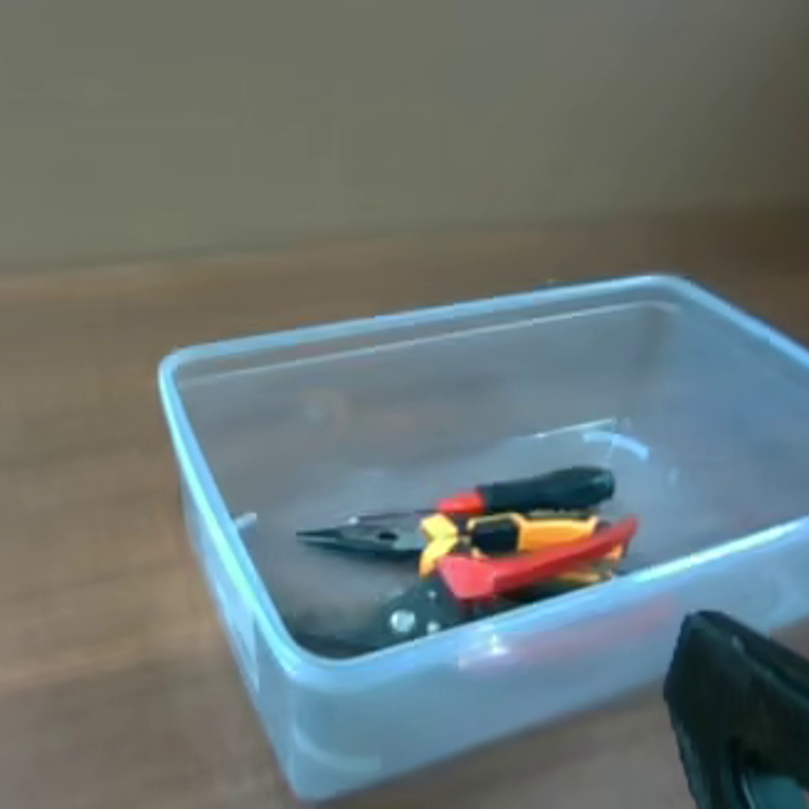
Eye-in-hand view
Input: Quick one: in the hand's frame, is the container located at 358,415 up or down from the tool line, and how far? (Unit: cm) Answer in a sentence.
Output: Go 14.1 centimeters down.
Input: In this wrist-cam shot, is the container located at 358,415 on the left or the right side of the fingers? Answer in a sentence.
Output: I'm going with right.
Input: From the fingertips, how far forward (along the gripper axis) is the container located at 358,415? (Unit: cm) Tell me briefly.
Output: Close to 30.5 centimeters.
